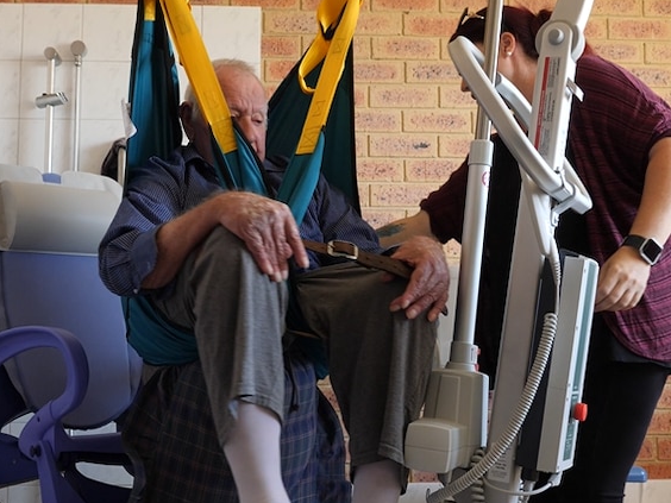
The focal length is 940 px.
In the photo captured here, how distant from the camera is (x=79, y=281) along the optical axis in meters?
2.23

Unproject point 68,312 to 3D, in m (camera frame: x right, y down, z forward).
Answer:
(-0.63, 0.14, 2.20)

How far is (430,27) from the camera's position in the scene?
368cm

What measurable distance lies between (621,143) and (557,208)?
0.44 metres

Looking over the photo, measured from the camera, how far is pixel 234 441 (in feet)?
4.24

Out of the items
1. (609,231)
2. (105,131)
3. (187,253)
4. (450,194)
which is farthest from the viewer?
(105,131)

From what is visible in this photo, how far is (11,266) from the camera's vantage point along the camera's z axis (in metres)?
2.16

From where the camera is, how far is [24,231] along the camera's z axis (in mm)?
2126

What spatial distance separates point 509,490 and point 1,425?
1224 millimetres

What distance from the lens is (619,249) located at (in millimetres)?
1698

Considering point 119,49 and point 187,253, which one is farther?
point 119,49

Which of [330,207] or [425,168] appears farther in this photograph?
[425,168]

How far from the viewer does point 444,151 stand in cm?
363

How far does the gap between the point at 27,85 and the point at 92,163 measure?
40 centimetres

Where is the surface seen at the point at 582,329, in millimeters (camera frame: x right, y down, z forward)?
(381, 121, 1458)

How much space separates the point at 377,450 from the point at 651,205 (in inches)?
27.5

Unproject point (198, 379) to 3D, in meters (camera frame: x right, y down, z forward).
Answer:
(-0.24, 0.22, 1.62)

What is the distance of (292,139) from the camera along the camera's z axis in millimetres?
2005

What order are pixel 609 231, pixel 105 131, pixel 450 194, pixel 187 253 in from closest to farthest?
pixel 187 253 → pixel 609 231 → pixel 450 194 → pixel 105 131

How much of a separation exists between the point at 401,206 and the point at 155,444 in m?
2.08

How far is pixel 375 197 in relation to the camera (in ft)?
11.8

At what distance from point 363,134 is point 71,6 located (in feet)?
3.98

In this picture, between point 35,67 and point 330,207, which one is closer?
point 330,207
